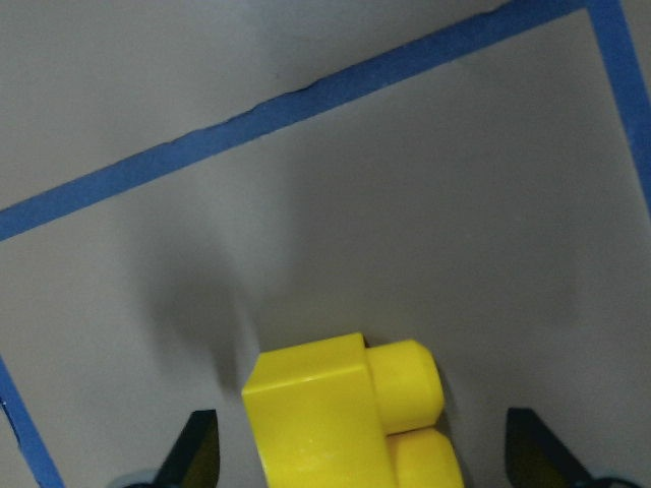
Question: depth check: the yellow block at x=326, y=417 vs point x=590, y=368, which is farther
Answer: point x=590, y=368

Question: How far is point x=81, y=409 from me, looking through this camera? Use mm.
Answer: 173

Question: Report the point-to-point distance between point x=425, y=191 and the yellow block at x=326, y=417. Use mm.
Answer: 77

Question: Need depth of point x=288, y=37 from the camera. Use mm.
Answer: 150

Question: What's the camera depth reading for point x=210, y=38? Use mm.
Answer: 152

